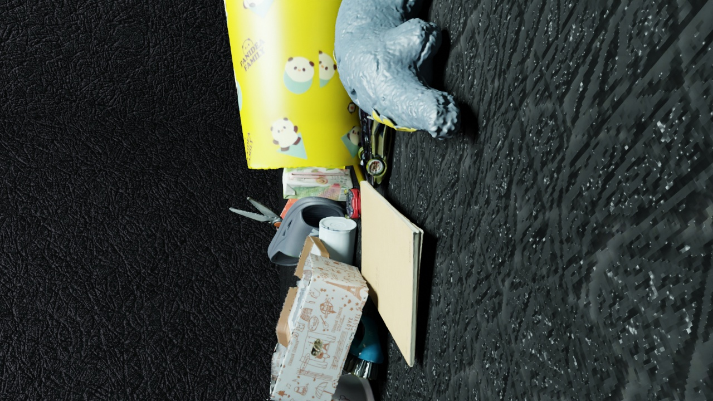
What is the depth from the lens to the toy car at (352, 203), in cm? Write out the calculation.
Edges: (353, 188), (353, 219)
True span across the line of sight ≈ 4.9 cm
Span in pixels = 219 - 188 = 31 px
Focal length ≈ 510 px
Depth = focal length × true span / span in pixels = 510 × 4.9 / 31 = 80.6 cm
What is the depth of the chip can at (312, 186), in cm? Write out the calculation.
Edges: (282, 187), (352, 187)
True span across the line of sight ≈ 14.3 cm
Span in pixels = 352 - 282 = 70 px
Depth = focal length × true span / span in pixels = 510 × 14.3 / 70 = 104.2 cm
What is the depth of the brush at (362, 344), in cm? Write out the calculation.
Edges: (372, 319), (353, 375)
True span across the line of sight ≈ 8.3 cm
Span in pixels = √((372 - 353)² + (375 - 319)²) = 59 px
Depth = focal length × true span / span in pixels = 510 × 8.3 / 59 = 71.7 cm
